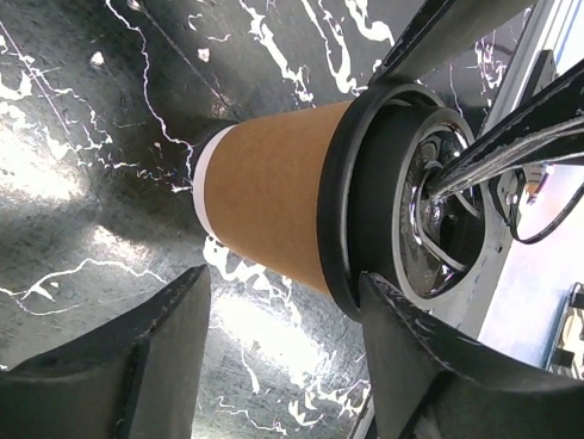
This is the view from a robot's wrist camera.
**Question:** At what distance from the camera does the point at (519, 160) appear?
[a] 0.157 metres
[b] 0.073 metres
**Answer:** a

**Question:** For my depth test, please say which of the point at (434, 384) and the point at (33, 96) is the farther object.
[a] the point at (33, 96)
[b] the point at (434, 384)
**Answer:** a

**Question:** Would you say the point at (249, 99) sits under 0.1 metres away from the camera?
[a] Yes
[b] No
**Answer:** b

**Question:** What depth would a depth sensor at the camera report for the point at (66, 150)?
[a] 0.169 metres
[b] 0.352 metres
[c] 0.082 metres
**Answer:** a

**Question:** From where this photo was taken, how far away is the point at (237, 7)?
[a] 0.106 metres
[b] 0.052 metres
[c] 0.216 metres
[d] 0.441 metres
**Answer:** c

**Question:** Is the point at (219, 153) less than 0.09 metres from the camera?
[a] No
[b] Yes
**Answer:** a

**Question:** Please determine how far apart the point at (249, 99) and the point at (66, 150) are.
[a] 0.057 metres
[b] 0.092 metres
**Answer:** b

